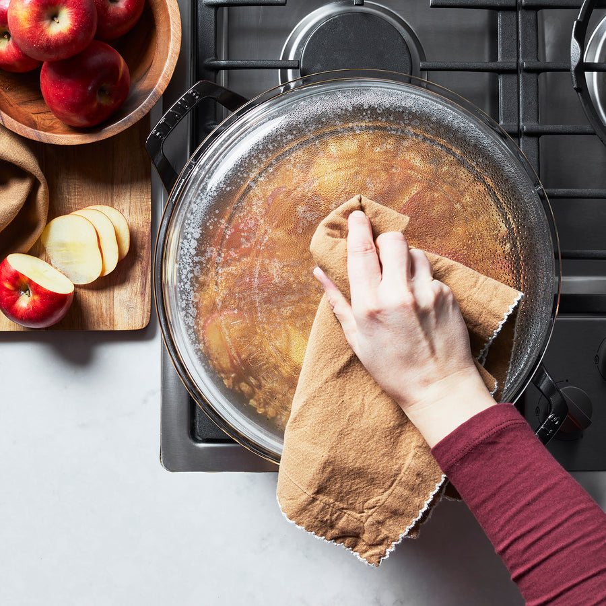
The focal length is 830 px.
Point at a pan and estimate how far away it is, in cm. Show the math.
Pixel: (285, 201)
Opposite edges: (157, 282), (534, 174)
Size in pixels = sqrt((534 - 157)^2 + (282 - 174)^2) = 392 px
Physical size ≈ 31.2 cm
Depth = focal length * physical size / size in pixels = 830 * 31.2 / 392 = 66.1 cm
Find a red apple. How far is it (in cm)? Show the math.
Pixel: (86, 85)
Opposite edges: (47, 102), (126, 67)
Size in pixels = sqrt((126 - 47)^2 + (102 - 67)^2) = 86 px
Physical size ≈ 7.4 cm
Depth = focal length * physical size / size in pixels = 830 * 7.4 / 86 = 71.4 cm
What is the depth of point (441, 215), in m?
0.639
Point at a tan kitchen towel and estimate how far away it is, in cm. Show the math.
Pixel: (361, 422)
Opposite edges: (337, 541), (407, 217)
Size in pixels = sqrt((407 - 337)^2 + (541 - 217)^2) = 331 px
Physical size ≈ 24.1 cm
Depth = focal length * physical size / size in pixels = 830 * 24.1 / 331 = 60.4 cm
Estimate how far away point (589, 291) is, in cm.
74.3
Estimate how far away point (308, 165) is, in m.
0.643
